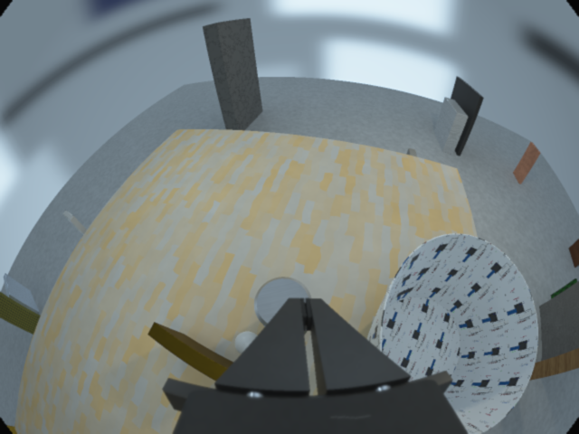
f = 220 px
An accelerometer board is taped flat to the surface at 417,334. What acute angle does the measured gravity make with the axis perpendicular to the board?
Approximately 0°.
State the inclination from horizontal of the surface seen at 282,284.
Approximately 0°.
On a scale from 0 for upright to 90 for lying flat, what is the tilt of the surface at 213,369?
Approximately 90°.
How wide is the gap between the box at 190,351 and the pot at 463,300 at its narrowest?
Approximately 16.4cm.
